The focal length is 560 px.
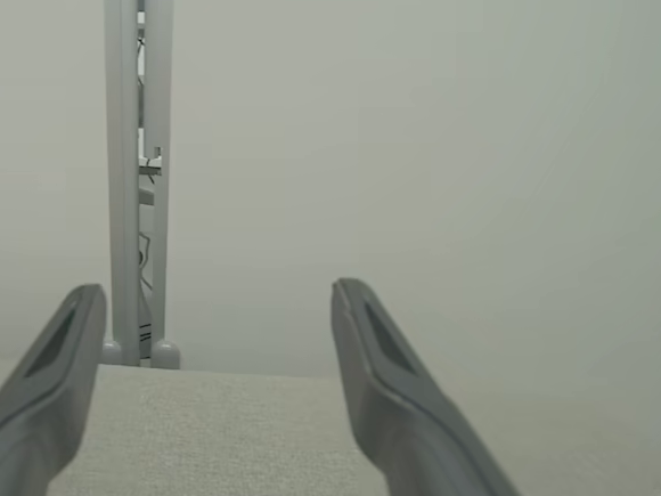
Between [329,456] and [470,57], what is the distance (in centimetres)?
49.3

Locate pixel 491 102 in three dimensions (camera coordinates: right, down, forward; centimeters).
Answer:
(18.0, -16.8, 69.7)

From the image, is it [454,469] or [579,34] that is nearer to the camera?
[454,469]

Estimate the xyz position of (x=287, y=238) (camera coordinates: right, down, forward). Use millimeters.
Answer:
(-55, -12, 709)

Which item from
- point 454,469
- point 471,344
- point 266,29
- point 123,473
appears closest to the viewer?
point 454,469

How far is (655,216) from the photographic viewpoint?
0.77 m

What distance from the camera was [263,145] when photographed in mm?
671

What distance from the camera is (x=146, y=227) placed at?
679mm

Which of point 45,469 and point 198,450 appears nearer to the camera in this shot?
point 45,469

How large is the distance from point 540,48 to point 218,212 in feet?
1.35

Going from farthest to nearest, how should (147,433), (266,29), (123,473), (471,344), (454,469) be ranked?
(471,344) → (266,29) → (147,433) → (123,473) → (454,469)

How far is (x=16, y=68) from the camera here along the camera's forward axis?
0.59 m

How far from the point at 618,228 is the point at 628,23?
9.36 inches

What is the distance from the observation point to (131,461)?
1.052 feet

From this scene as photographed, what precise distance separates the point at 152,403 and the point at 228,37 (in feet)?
1.40

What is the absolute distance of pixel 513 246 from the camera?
0.75 meters

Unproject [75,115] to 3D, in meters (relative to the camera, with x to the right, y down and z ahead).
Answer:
(-0.298, -0.157, 0.618)

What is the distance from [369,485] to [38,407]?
306 millimetres

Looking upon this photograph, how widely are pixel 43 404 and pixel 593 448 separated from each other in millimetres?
447

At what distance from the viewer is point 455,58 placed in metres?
0.68

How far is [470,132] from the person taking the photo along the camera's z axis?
0.70 meters

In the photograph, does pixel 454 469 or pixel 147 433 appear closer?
pixel 454 469

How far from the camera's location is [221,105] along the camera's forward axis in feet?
2.13
